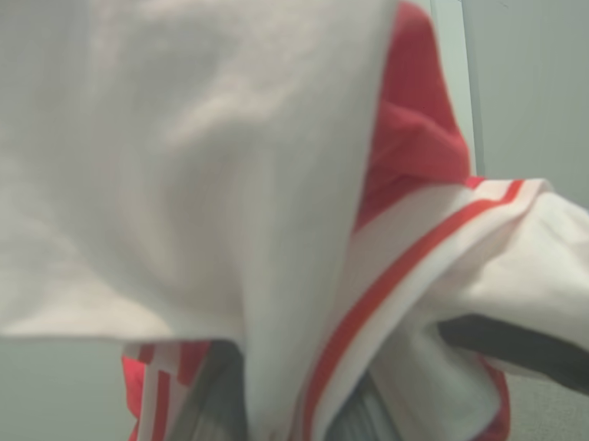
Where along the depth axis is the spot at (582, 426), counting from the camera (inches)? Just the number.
13

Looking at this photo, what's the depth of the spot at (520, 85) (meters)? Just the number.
1.04

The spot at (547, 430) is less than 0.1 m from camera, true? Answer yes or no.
No

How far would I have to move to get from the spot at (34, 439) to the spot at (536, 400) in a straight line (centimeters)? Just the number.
66

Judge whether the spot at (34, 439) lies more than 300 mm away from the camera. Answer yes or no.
Yes

